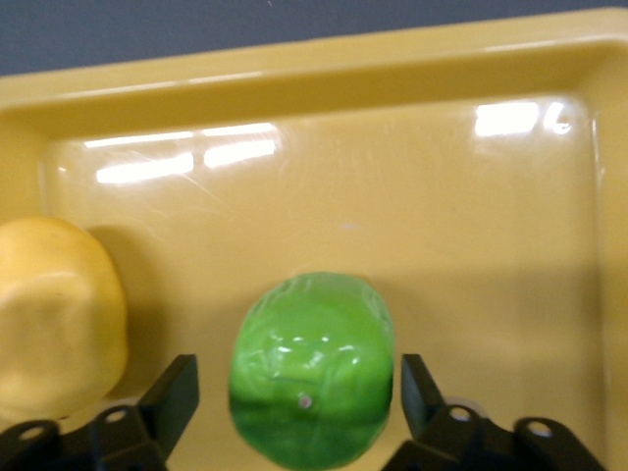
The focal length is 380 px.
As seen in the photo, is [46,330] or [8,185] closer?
[46,330]

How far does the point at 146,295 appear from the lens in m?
0.203

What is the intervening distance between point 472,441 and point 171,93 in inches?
6.85

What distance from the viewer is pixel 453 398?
0.639ft

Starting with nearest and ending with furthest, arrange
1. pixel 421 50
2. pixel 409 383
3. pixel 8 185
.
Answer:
pixel 409 383
pixel 421 50
pixel 8 185

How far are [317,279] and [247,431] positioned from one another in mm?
65

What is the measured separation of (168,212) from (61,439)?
0.386 ft

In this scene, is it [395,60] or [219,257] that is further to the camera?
[219,257]

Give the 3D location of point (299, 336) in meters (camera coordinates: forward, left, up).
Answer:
(0.134, 0.006, -0.035)

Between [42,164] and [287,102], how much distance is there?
0.446 ft

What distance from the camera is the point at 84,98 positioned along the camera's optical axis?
0.557ft

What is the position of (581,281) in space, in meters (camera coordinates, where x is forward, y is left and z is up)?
(0.185, -0.131, -0.022)

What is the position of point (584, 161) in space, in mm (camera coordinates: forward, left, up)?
(182, -130, 37)

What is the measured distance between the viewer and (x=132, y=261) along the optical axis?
0.664 feet

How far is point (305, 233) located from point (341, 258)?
0.023 metres

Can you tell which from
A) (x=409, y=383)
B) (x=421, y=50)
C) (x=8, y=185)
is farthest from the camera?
(x=8, y=185)

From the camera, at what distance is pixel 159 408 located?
0.391 feet

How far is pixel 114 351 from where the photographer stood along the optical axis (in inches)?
6.57

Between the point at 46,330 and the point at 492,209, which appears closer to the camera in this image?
the point at 46,330

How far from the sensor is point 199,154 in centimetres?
19.6

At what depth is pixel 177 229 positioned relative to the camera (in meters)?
0.200

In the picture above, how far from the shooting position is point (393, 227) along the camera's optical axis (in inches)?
7.54
